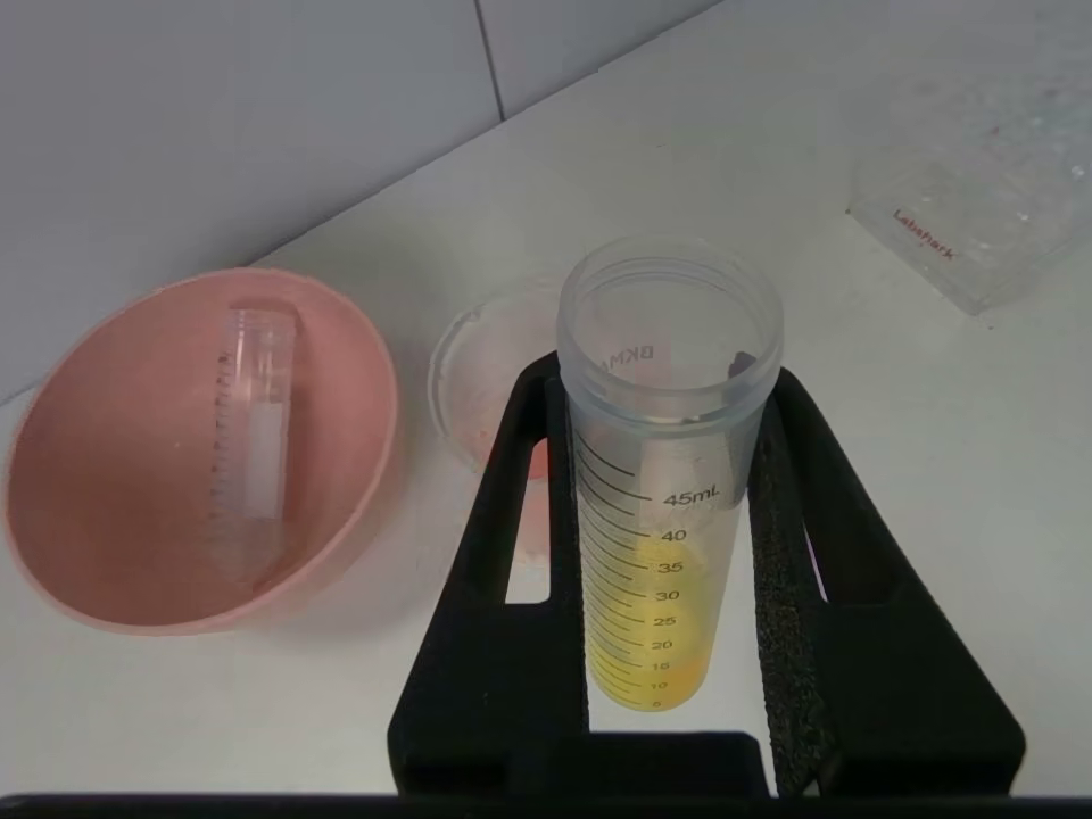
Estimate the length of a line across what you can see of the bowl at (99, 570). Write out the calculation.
Real size ≈ 14.8 cm
Edges: (54, 599), (350, 303)
Size in pixels = √((350 - 54)² + (599 - 303)²) = 419 px
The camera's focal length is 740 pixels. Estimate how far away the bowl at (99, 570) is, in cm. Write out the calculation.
Depth = focal length · real size / size in pixels = 740 · 14.8 / 419 = 26.1 cm
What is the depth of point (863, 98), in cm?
42.5
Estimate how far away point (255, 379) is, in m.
0.335
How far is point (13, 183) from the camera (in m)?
0.300
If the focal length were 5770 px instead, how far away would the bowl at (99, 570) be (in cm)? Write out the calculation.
Depth = focal length · real size / size in pixels = 5770 · 14.8 / 419 = 203.8 cm
